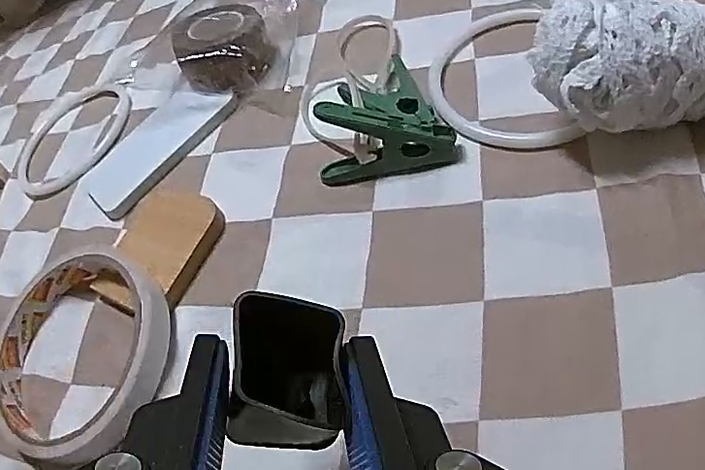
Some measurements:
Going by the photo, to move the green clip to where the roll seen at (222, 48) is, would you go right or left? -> Left.
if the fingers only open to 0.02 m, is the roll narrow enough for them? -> No.
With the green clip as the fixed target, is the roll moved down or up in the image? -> Down.
